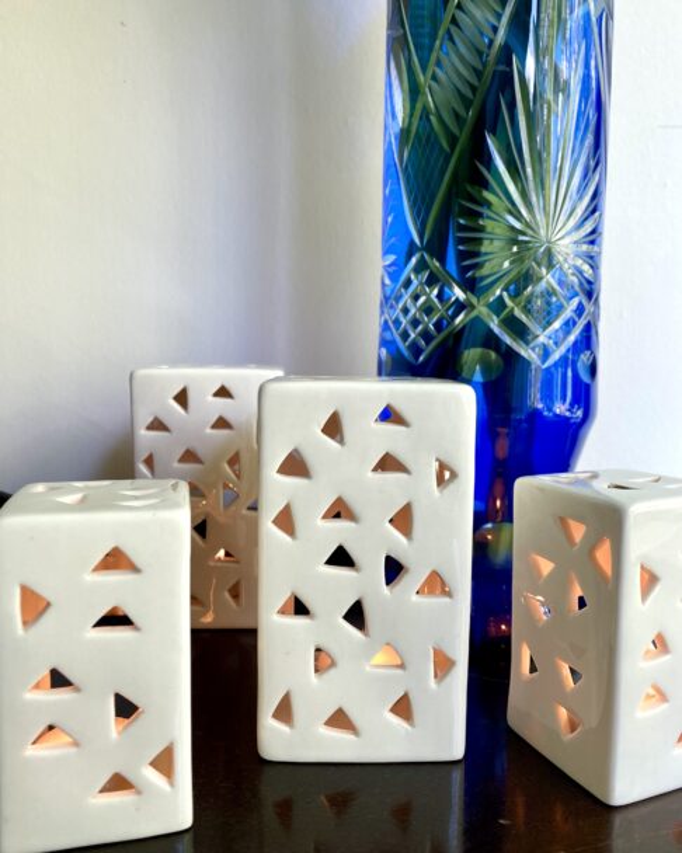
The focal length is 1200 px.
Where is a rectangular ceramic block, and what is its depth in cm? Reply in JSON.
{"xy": [365, 570], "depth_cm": 40.6}
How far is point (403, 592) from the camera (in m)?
0.41
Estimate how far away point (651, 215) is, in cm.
59.2
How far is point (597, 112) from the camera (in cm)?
46.1
